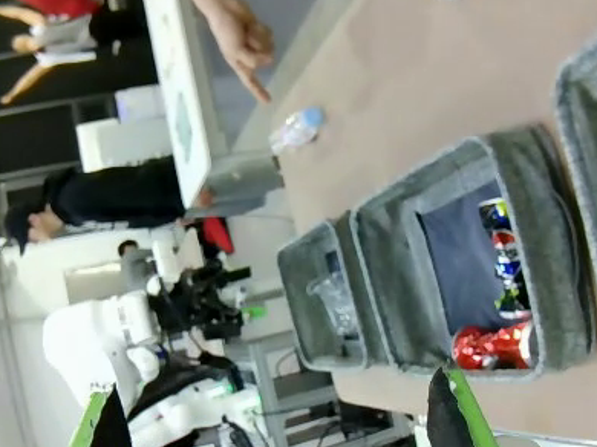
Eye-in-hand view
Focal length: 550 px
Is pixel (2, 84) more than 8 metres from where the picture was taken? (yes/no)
no

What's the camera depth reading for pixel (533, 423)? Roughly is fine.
That's 0.6 metres.

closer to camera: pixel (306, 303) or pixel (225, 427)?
Pixel (306, 303), it seems.

